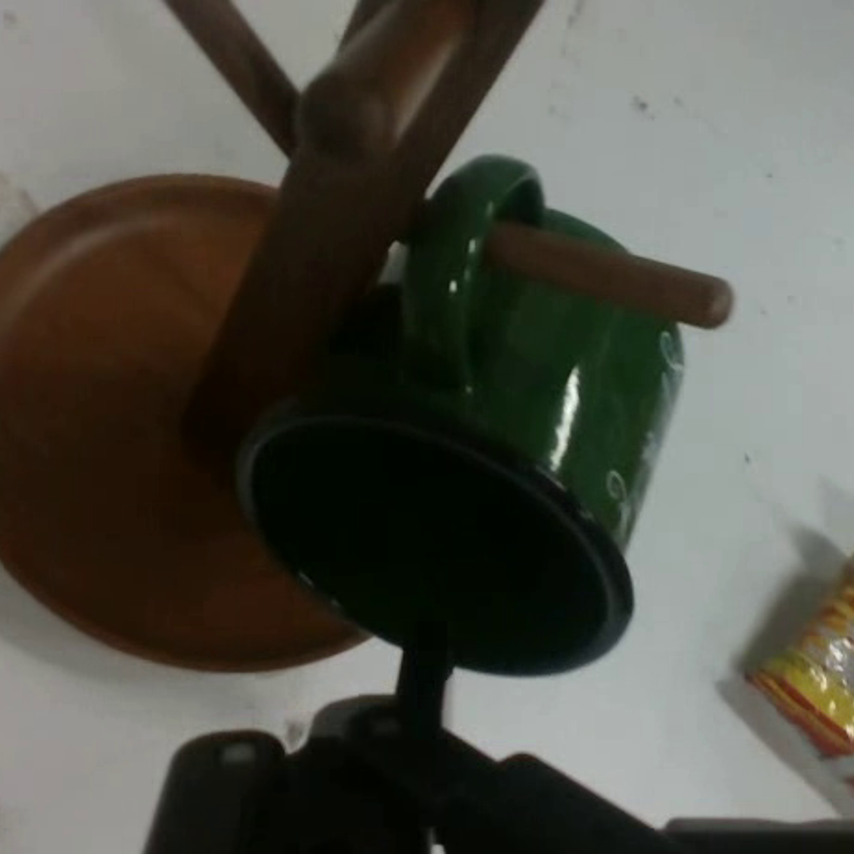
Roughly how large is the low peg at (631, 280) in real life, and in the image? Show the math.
Actual span ≈ 4.6 cm
Edges: (489, 241), (731, 308)
Span in the image = √((731 - 489)² + (308 - 241)²) = 251 px
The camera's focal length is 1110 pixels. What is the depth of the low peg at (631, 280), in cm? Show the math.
Depth = focal length × actual span / span in the image = 1110 × 4.6 / 251 = 20.3 cm
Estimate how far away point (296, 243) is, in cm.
21.9
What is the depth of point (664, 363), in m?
0.26
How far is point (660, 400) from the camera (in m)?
0.26
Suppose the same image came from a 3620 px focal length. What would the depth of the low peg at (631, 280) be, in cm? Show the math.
Depth = focal length × actual span / span in the image = 3620 × 4.6 / 251 = 66.3 cm
